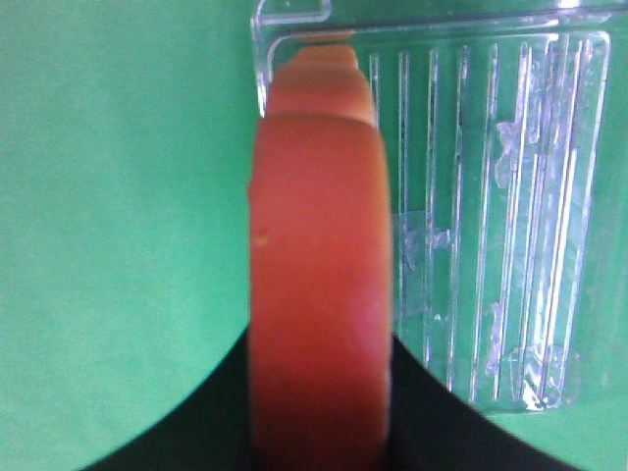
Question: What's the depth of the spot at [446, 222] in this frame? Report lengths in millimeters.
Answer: 203 millimeters

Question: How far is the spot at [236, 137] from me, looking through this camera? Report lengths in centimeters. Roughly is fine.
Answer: 19 centimeters

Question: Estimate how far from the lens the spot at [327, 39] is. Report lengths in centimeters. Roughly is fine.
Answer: 18 centimeters

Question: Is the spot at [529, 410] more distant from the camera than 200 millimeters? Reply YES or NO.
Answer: YES

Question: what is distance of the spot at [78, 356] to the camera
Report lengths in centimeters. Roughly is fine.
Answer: 22 centimeters

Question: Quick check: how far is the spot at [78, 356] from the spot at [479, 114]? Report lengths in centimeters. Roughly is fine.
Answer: 20 centimeters

